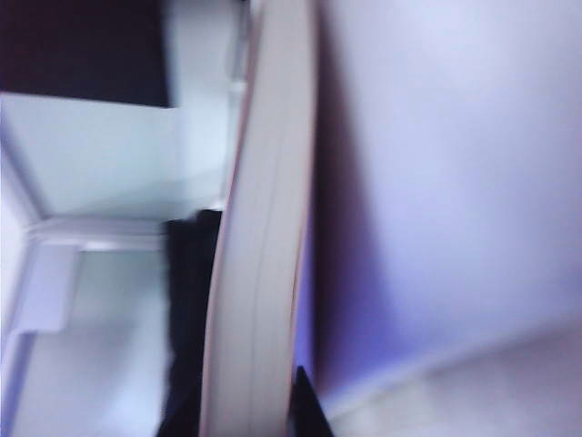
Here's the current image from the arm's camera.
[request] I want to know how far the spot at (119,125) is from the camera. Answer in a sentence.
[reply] The spot at (119,125) sits 0.669 metres from the camera.
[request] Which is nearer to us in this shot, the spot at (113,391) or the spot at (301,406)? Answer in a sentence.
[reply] Comparing how far the spot at (113,391) and the spot at (301,406) are from the camera, the nearer is the spot at (301,406).
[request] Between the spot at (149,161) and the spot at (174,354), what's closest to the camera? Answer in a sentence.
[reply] Looking at the spot at (149,161) and the spot at (174,354), what sits nearer the lens is the spot at (174,354).
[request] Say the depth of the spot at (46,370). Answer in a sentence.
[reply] The depth of the spot at (46,370) is 0.709 metres.
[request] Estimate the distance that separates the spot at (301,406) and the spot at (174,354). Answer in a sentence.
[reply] The spot at (301,406) and the spot at (174,354) sit about 0.294 metres from each other.
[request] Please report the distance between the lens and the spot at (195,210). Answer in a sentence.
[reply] The estimated depth of the spot at (195,210) from the camera is 0.865 metres.
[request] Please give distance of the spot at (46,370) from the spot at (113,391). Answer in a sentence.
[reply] The vector from the spot at (46,370) to the spot at (113,391) has a length of 0.117 metres.
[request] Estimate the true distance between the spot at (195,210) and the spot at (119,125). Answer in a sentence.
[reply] The Euclidean distance from the spot at (195,210) to the spot at (119,125) measures 0.249 metres.
